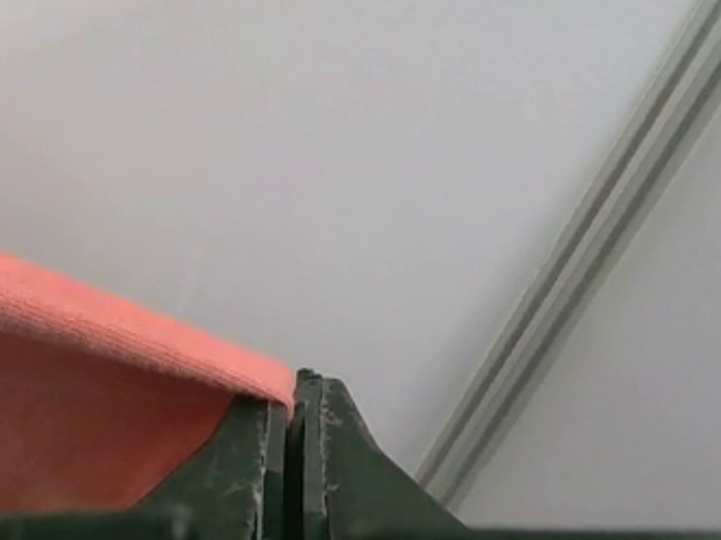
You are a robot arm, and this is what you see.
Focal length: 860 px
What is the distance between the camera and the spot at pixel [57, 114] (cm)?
45.0
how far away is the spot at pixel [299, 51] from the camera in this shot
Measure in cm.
47.2
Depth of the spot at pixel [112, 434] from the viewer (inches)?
5.8
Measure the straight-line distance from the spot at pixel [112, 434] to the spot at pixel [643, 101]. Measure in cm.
48.5
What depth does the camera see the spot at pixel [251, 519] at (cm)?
8.2
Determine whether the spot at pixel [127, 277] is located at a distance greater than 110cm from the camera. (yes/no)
no
